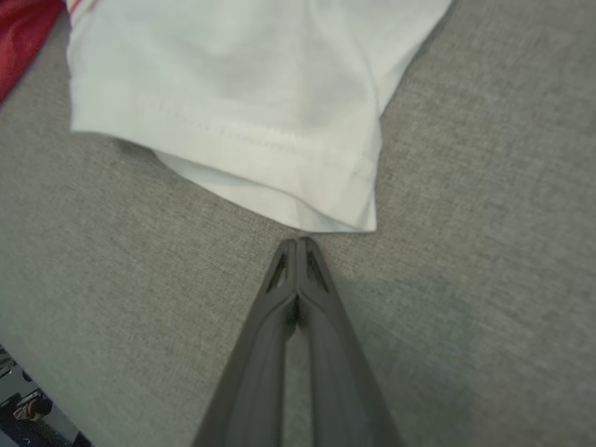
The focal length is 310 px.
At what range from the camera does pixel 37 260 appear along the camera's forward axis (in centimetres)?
12.9

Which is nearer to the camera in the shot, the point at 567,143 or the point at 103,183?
the point at 567,143

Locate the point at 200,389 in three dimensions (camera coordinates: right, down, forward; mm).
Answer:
(-34, 58, 105)

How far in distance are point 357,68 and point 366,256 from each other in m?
0.056

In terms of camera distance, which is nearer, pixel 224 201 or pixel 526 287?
pixel 526 287

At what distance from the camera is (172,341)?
0.107m

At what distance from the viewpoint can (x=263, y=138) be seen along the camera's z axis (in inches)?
3.89

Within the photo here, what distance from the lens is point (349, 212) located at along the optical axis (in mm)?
92

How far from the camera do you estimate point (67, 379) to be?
120mm

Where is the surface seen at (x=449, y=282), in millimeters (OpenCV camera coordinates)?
(42, 16, 87)

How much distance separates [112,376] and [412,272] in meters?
0.116

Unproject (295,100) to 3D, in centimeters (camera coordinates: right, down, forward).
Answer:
(-0.1, -3.9, 9.7)

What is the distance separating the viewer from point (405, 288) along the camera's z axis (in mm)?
89

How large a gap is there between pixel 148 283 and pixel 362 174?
8.5 centimetres

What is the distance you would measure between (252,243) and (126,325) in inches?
2.35

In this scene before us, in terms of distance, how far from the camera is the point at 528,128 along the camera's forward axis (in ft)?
0.280

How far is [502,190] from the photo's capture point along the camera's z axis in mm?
86

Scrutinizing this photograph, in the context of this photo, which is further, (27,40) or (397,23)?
(27,40)

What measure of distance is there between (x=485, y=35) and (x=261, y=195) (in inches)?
3.29

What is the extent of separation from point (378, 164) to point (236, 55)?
5.7cm

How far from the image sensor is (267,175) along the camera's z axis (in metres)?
0.099
